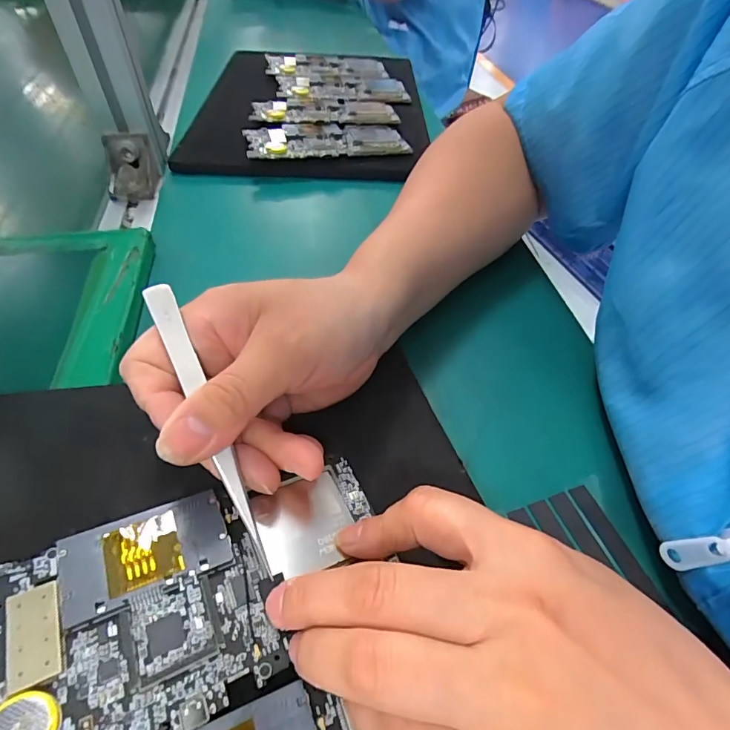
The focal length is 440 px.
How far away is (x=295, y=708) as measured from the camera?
142mm

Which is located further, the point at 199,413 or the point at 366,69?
the point at 366,69

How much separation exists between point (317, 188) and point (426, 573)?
36.3cm

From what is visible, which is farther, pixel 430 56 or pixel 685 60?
pixel 430 56

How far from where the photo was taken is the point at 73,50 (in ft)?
1.06

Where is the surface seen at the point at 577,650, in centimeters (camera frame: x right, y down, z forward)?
(5.6, 7.5, 11.4)

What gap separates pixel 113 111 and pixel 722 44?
39.3 centimetres

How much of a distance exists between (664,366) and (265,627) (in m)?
0.21

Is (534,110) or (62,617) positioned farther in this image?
(534,110)

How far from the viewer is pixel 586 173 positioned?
269 mm

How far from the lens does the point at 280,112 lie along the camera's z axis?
44.8 centimetres

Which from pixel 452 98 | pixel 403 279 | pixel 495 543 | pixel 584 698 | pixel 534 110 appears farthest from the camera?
pixel 452 98

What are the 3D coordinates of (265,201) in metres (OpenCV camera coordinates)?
(-0.091, -0.149, 0.398)

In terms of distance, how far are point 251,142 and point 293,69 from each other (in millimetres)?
195

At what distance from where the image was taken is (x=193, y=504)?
0.592 ft

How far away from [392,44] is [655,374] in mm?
981

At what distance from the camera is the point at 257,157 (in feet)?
1.27

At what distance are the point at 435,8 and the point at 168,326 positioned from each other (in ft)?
3.15

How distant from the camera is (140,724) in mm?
135

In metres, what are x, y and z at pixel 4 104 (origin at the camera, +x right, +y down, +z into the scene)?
(-0.942, -0.680, 1.139)

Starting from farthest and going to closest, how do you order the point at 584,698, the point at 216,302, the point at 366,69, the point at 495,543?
the point at 366,69 → the point at 216,302 → the point at 495,543 → the point at 584,698

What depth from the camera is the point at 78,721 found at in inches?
5.21

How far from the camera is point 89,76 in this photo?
0.33 m
